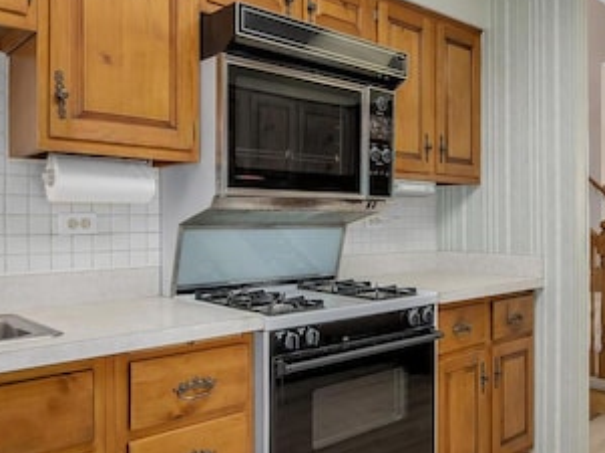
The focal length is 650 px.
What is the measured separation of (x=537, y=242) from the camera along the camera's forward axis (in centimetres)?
301

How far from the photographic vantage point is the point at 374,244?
315 centimetres

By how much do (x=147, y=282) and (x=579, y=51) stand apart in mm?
2141

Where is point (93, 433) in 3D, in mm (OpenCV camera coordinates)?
(-510, 511, 1706)

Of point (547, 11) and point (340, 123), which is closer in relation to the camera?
point (340, 123)

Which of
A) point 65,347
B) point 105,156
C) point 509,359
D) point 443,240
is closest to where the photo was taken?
point 65,347

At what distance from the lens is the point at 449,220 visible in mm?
3409

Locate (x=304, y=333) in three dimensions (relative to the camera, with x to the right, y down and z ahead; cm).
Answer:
(1, 32, 201)

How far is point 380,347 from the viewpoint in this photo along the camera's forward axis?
2205 mm

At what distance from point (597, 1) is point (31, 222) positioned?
10.7ft

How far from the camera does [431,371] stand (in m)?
2.46

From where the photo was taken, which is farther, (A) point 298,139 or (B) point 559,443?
(B) point 559,443

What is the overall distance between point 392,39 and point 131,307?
1.56 m

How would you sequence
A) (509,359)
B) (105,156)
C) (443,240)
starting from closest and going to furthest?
(105,156)
(509,359)
(443,240)

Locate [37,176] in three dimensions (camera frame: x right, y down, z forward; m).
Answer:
(-0.83, -0.16, 2.15)

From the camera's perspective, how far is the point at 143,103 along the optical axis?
81.4 inches

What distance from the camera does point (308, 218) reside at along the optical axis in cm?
274

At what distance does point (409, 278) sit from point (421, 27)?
1.18 metres

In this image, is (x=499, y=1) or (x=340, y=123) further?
(x=499, y=1)

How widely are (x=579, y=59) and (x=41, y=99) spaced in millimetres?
2284

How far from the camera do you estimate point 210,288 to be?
247 centimetres

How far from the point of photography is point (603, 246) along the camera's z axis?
4.05 m

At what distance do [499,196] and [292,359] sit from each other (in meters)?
1.66
